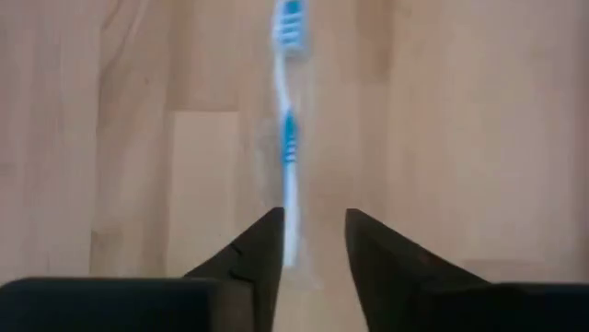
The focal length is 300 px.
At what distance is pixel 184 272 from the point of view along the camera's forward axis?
0.610 feet

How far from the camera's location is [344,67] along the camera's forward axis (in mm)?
184

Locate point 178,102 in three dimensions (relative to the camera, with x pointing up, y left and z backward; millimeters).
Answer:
(41, 72, -189)

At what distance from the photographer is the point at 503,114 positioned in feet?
0.587

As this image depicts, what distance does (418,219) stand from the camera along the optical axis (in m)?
0.180

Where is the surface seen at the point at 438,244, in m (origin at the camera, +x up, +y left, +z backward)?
(-0.046, -0.089, -0.179)

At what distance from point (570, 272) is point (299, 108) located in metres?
0.188

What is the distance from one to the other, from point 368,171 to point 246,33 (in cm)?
11.6

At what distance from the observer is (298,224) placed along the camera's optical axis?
0.183 m

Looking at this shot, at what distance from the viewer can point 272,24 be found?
0.614 feet

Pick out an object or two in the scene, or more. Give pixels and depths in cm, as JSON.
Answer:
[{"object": "blue-and-white toothbrush", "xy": [287, 138], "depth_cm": 18.4}]

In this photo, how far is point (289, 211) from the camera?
7.23 inches

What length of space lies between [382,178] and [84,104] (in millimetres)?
196

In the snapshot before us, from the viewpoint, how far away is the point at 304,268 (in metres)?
0.182

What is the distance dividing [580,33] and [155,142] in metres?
0.269
